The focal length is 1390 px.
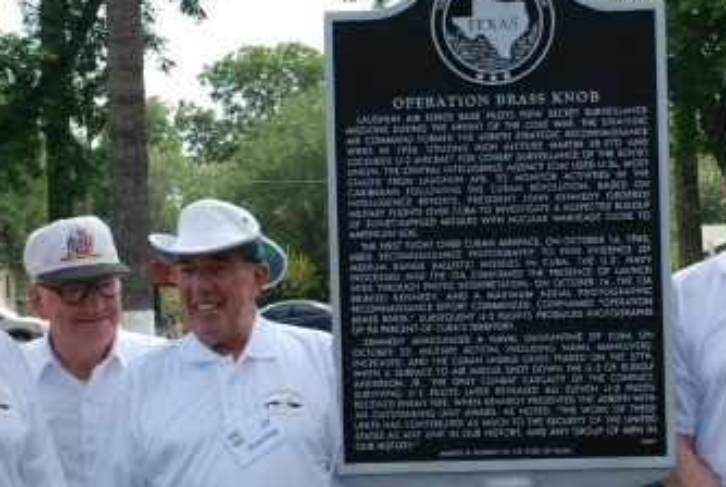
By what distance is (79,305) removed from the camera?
15.0 ft

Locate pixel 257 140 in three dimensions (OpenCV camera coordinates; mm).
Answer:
(-5249, -5158, 70501)

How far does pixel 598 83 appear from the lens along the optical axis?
3.62 m

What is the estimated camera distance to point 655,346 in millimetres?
3558

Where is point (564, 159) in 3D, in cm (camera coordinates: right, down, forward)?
(52, -22, 361)

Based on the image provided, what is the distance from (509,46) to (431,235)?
1.76 feet

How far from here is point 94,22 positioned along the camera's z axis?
2108cm

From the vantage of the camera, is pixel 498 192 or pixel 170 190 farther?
pixel 170 190

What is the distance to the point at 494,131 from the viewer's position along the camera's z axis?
11.9 ft

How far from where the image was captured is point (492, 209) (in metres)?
3.62

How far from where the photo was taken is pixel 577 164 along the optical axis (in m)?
3.60

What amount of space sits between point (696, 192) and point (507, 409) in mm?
18361

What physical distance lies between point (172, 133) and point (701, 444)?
7820 cm

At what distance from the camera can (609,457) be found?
357 centimetres

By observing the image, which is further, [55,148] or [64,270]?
[55,148]

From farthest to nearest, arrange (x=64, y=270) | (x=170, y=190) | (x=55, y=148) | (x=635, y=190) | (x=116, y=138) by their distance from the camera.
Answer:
(x=170, y=190) → (x=55, y=148) → (x=116, y=138) → (x=64, y=270) → (x=635, y=190)

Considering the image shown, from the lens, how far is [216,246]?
3.82m

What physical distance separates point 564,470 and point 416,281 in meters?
0.63

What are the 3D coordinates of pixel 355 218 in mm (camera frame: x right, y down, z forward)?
(-19, -66, 3676)

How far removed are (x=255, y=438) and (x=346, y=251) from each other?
556 millimetres

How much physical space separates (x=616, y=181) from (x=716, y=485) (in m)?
0.84

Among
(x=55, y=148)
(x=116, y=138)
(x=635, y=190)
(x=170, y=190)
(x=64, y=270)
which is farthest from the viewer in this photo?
(x=170, y=190)
